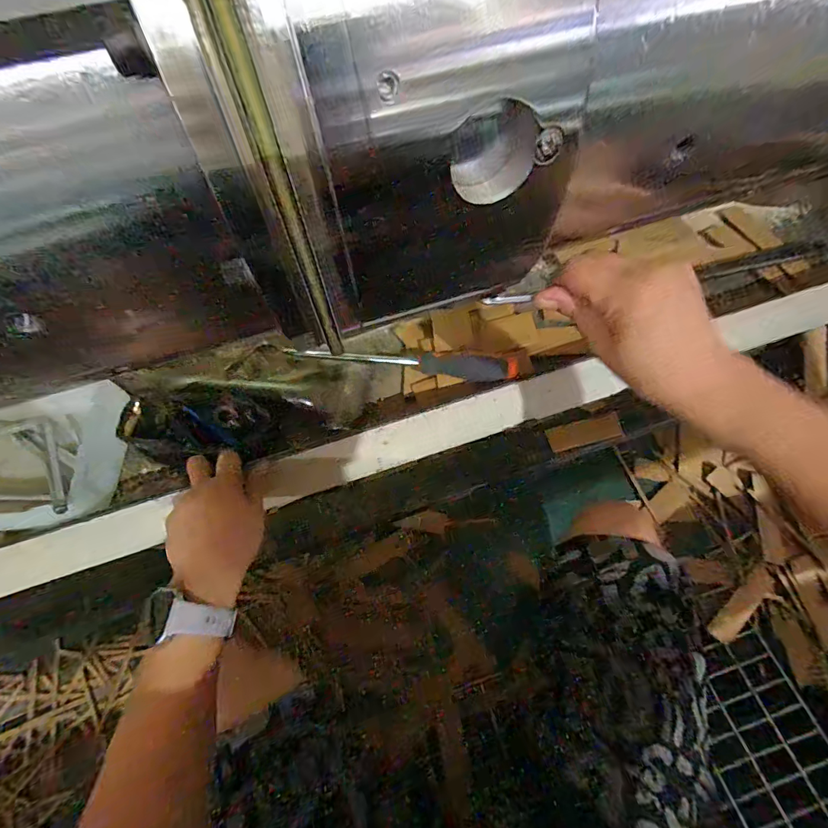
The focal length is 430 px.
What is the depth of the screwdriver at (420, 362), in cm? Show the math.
Edges: (283, 351), (521, 373)
Actual size across the view ≈ 27.3 cm
Apparent size = √((521 − 283)² + (373 − 351)²) = 239 px
Depth = focal length × actual size ÷ apparent size = 430 × 27.3 ÷ 239 = 49.1 cm
